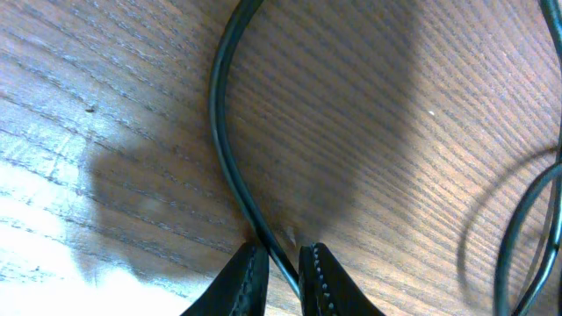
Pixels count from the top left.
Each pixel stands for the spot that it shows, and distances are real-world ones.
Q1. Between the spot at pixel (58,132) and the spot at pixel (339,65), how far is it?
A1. 8.0 centimetres

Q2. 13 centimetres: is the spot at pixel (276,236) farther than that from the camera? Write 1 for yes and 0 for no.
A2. 0

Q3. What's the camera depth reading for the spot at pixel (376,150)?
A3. 10.3 centimetres

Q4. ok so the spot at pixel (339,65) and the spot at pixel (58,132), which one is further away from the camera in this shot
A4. the spot at pixel (339,65)

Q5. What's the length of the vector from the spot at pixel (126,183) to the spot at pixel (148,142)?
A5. 1.3 centimetres

